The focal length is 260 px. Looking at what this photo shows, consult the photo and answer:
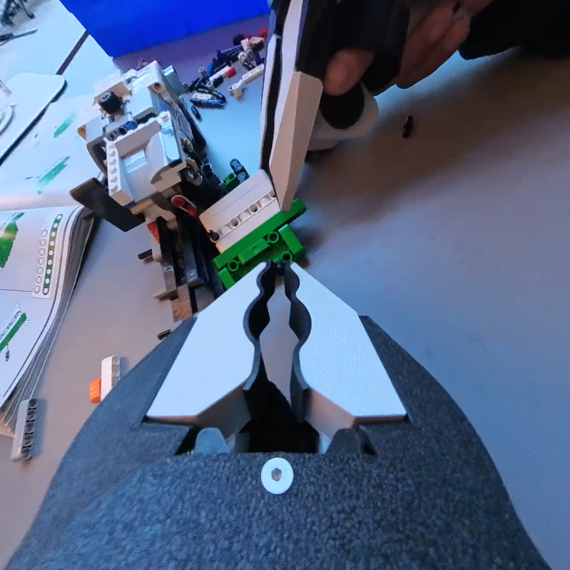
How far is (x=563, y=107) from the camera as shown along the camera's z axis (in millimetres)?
169

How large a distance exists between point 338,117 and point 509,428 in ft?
0.571

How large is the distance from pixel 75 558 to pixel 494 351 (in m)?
0.163

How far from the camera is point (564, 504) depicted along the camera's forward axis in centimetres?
10.3

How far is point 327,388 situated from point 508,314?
12.0 cm

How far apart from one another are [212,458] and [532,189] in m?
0.209

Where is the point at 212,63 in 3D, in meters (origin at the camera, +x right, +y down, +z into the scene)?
(-0.077, -0.234, 0.285)

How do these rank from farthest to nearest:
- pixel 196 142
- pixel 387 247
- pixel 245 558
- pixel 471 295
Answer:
pixel 196 142 → pixel 387 247 → pixel 471 295 → pixel 245 558

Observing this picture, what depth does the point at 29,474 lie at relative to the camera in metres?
0.165

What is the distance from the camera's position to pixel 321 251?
17.4 centimetres

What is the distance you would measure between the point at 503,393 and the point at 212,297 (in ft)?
0.541

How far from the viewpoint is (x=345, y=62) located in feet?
0.424

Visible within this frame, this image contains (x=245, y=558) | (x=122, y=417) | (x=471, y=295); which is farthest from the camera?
(x=471, y=295)

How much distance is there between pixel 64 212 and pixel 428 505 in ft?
0.995

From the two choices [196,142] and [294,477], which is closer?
[294,477]

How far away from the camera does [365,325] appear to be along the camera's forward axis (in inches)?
3.64

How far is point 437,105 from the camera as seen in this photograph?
19.5 cm

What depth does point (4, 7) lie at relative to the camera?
3.028m

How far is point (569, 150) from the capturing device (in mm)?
158

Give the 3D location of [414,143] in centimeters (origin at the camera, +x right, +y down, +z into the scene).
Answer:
(9.0, -9.9, 18.8)

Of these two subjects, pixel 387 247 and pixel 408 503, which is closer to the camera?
pixel 408 503

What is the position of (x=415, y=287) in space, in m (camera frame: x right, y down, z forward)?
(0.074, 0.002, 0.150)

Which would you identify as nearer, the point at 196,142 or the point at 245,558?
the point at 245,558
